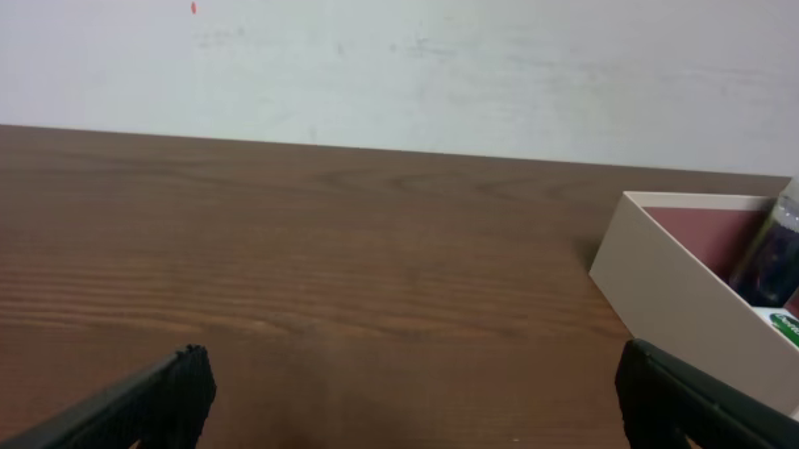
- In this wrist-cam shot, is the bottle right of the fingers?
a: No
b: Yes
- b
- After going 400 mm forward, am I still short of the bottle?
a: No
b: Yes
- a
